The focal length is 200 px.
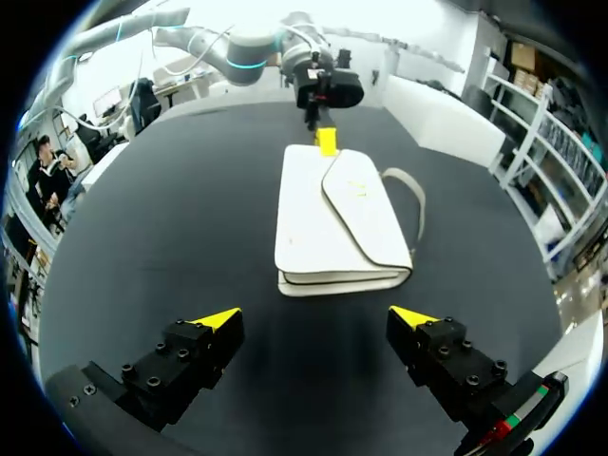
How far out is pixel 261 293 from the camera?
20.3 centimetres

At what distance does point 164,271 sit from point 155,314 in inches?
2.33

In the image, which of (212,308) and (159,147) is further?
(159,147)

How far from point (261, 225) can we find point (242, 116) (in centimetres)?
44.0

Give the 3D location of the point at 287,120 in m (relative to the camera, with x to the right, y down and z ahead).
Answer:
(-0.072, -0.311, 0.473)

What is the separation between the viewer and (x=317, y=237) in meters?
0.180

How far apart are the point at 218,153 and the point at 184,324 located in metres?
0.385

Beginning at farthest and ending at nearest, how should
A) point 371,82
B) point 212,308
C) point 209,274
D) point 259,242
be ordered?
point 371,82
point 259,242
point 209,274
point 212,308

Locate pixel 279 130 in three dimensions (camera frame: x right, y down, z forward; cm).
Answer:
(-8.2, -25.1, 42.8)

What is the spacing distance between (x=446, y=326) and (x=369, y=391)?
133mm

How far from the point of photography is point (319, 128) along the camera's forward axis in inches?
10.08

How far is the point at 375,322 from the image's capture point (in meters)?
0.192

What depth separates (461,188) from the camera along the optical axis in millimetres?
355

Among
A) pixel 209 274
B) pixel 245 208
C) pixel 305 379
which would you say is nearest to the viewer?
pixel 305 379

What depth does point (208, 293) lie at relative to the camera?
0.196m

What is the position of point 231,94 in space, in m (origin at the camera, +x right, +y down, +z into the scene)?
(-0.380, -0.651, 0.701)

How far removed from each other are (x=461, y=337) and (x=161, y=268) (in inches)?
11.73

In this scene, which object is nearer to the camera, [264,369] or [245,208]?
[264,369]

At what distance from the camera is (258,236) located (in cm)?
24.6

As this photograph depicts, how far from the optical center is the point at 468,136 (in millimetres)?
392

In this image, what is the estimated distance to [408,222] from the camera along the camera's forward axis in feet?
0.912

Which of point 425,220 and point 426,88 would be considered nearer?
point 425,220

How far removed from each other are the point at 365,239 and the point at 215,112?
0.679m
